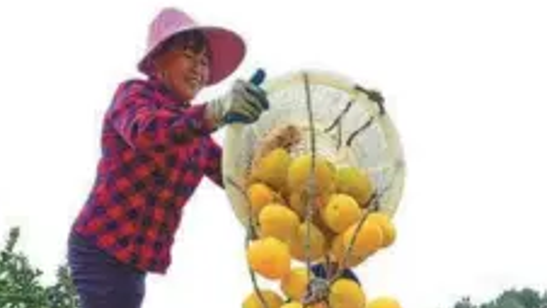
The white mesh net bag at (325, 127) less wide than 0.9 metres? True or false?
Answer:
true
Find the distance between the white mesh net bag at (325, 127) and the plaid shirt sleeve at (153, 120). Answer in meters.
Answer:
0.48 metres
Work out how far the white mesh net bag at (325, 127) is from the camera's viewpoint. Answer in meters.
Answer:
2.24 metres
